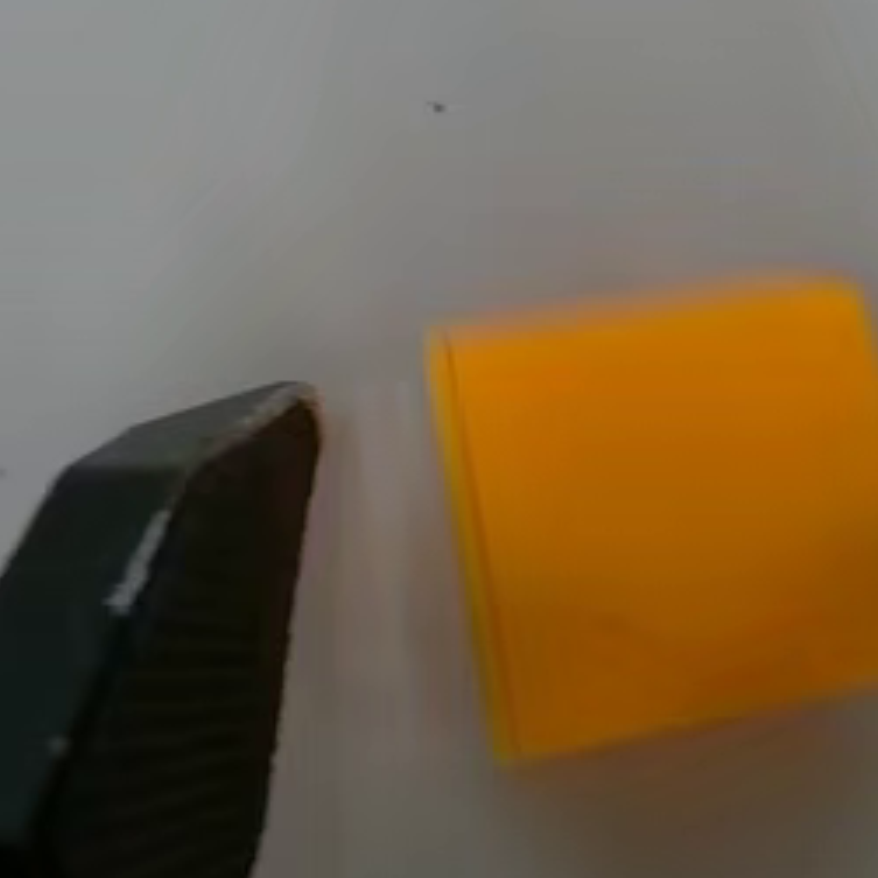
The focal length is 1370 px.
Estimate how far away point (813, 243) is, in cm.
11.8
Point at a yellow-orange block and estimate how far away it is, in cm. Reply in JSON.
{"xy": [673, 501], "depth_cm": 9.3}
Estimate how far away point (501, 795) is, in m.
0.097
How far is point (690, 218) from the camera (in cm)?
11.8
